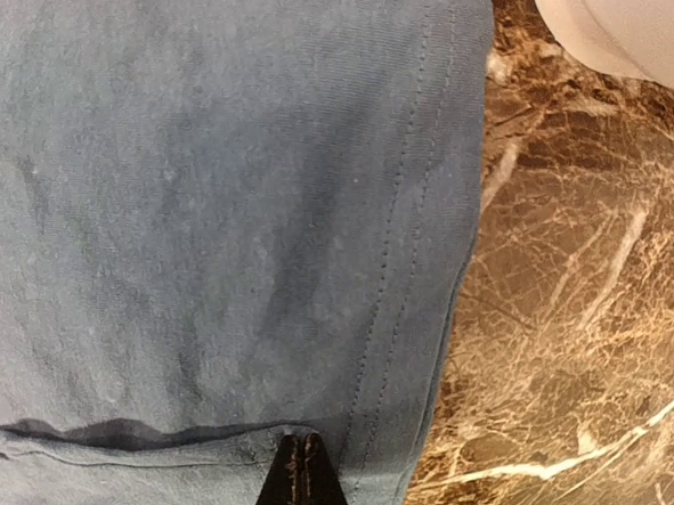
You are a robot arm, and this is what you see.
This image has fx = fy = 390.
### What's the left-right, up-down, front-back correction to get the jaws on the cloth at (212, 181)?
Left 2.0 cm / up 6.5 cm / forward 2.1 cm

